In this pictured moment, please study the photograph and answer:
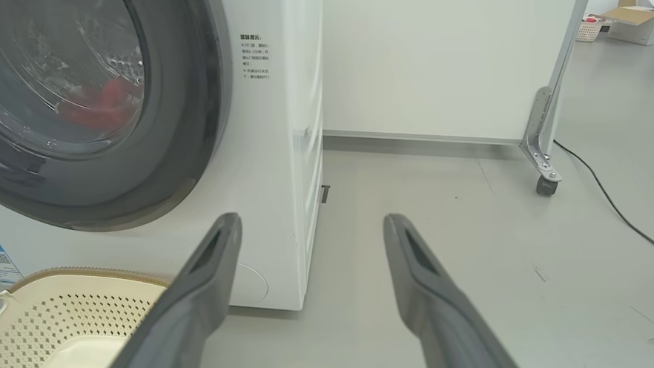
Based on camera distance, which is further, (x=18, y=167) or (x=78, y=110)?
(x=78, y=110)

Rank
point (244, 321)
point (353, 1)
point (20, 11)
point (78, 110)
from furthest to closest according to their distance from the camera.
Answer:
point (353, 1)
point (244, 321)
point (78, 110)
point (20, 11)

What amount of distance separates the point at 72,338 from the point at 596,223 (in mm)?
1068

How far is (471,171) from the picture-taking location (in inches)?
40.38

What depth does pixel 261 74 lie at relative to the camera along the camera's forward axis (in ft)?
1.217

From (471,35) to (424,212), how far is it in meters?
0.421

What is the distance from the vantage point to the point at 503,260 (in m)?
0.754

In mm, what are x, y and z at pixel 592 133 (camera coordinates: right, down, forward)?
(857, -165, 1244)

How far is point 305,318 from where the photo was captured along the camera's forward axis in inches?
23.95

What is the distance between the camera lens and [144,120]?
1.247 feet

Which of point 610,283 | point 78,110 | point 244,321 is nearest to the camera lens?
point 78,110

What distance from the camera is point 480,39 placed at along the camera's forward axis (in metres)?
0.873

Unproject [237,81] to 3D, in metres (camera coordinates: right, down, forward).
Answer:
(-0.094, -0.106, 0.376)

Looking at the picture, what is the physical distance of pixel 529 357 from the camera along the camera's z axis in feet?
1.886

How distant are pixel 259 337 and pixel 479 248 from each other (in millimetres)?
480

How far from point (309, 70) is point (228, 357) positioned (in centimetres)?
43.9

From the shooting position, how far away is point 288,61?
14.43 inches

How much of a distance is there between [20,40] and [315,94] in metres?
0.414

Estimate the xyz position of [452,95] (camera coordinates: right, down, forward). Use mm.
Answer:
(318, -226, 967)

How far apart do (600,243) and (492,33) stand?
0.512 meters

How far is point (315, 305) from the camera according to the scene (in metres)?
0.634

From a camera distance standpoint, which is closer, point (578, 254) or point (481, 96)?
point (578, 254)

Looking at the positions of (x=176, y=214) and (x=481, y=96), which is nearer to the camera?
(x=176, y=214)
